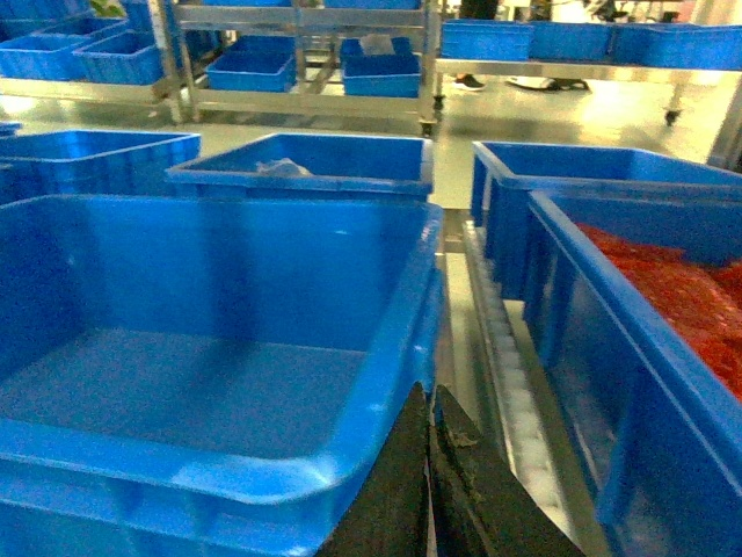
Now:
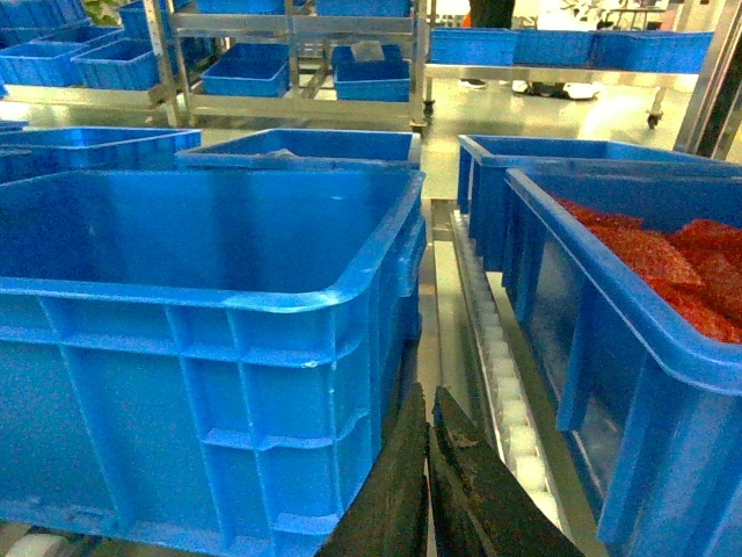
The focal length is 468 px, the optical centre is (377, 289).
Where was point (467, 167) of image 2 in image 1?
[483, 177]
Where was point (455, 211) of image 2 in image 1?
[467, 222]
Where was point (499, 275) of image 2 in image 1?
[518, 306]
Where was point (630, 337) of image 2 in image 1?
[706, 456]
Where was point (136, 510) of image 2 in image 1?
out of view
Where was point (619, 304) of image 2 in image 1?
[698, 425]
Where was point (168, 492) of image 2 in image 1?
out of view
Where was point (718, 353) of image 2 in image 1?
out of view
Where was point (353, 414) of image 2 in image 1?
out of view
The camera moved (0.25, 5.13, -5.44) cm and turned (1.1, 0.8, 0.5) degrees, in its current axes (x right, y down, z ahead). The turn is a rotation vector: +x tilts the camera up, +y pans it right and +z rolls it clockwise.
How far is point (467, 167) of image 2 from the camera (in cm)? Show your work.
In image 1: (483, 177)
Lens distortion: small
With the camera's turn undone = (483, 177) rotated by (-1.1, -0.8, -0.5) degrees = (475, 186)
Parallax in y = 186 - 167 = 19 px
Pixels from centre = 186 - 289 = -103 px
Depth = (focal length * move down - pixels from centre * move ahead) / parallax = (468 * 5.13 - (-103) * (-5.44)) / 19 = (2400.84 - 560.32) / 19 = 1840.52 / 19 = 96.9 cm
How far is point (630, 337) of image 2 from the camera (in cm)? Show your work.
In image 1: (706, 456)
Lens distortion: small
With the camera's turn undone = (706, 456) rotated by (-1.1, -0.8, -0.5) degrees = (700, 462)
Parallax in y = 462 - 337 = 125 px
Pixels from centre = 462 - 289 = 173 px
Depth = (focal length * move down - pixels from centre * move ahead) / parallax = (468 * 5.13 - 173 * (-5.44)) / 125 = (2400.84 - (-941.12)) / 125 = 3341.96 / 125 = 26.7 cm
